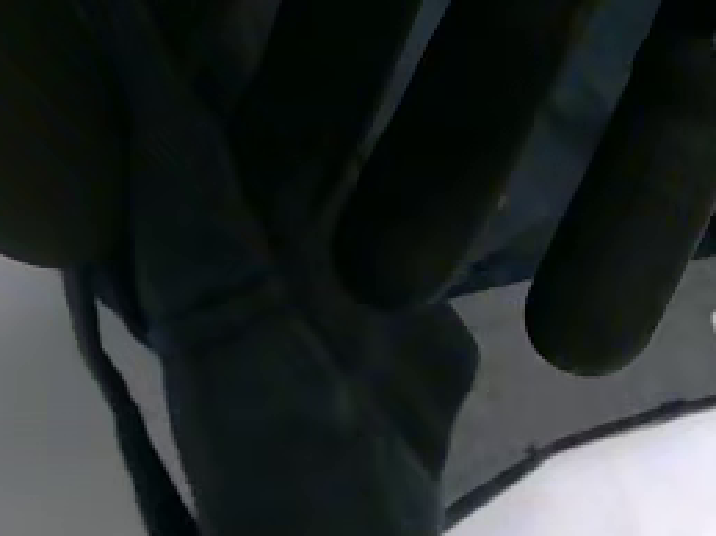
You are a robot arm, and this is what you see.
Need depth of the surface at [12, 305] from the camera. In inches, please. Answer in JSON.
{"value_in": 8.2}

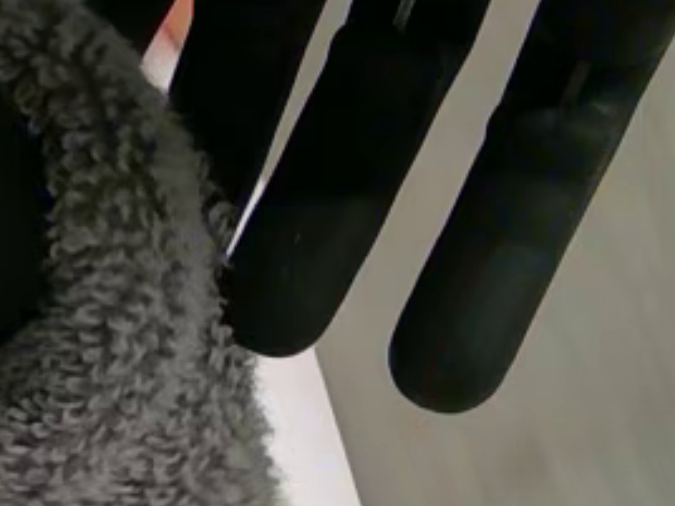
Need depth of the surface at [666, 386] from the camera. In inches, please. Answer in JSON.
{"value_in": 25.3}

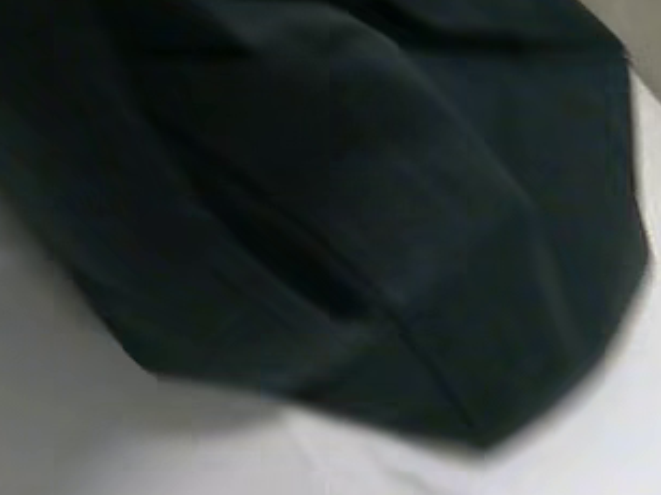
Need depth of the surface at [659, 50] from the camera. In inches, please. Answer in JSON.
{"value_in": 27.1}

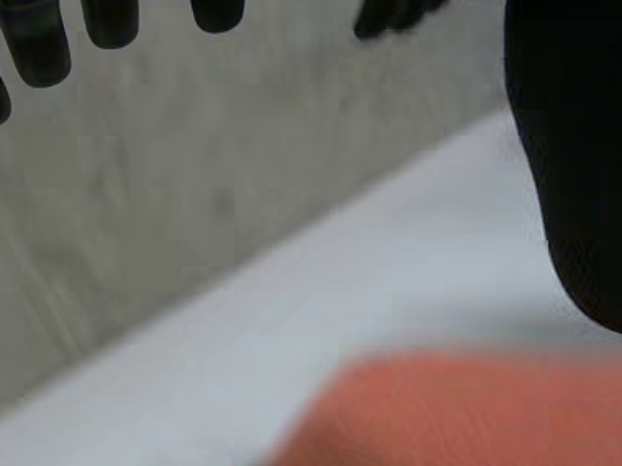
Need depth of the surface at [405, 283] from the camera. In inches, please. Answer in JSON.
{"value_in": 17.9}

